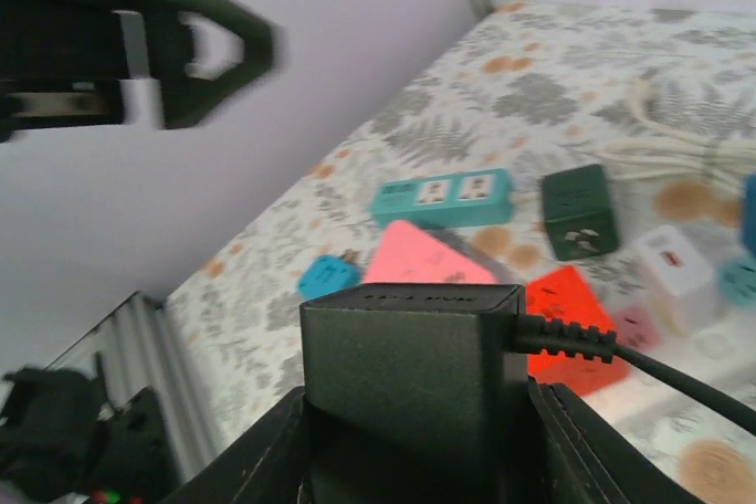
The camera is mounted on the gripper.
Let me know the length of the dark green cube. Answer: 7.5 cm
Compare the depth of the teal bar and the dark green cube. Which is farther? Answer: The teal bar
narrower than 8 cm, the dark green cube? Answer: Yes
